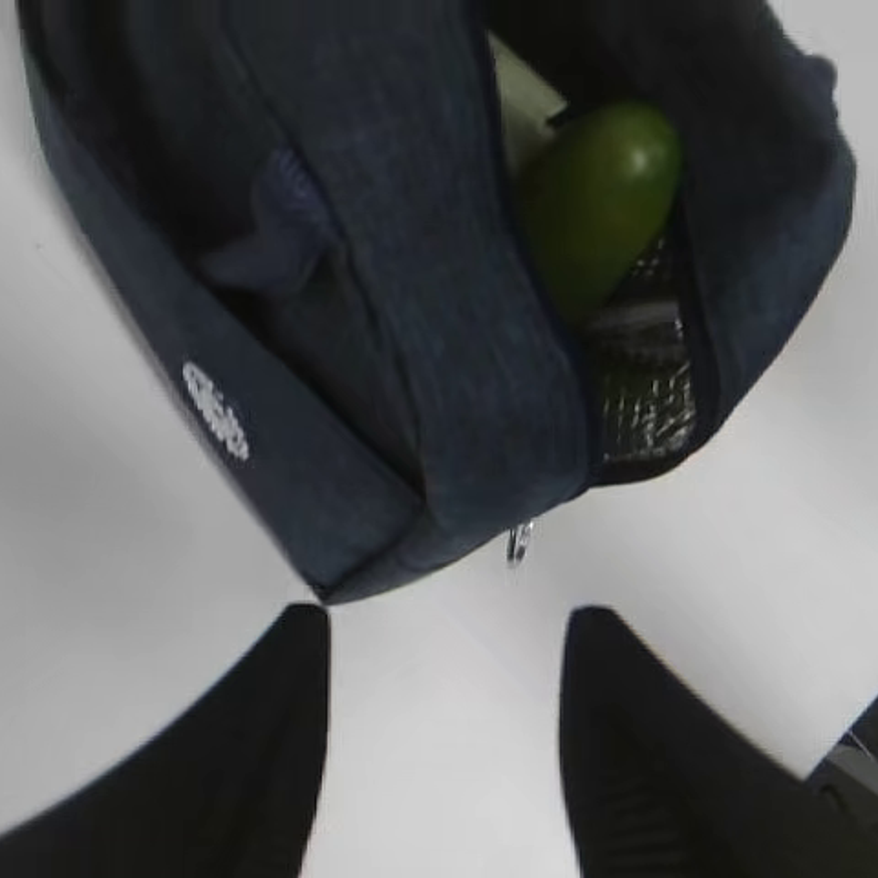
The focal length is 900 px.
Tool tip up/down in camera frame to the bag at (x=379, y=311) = Up
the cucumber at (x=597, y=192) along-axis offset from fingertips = 11.0 cm
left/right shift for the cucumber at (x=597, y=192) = Right: 3.4 cm
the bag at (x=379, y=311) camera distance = 15.1 cm
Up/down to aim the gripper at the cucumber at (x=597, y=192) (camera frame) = Up
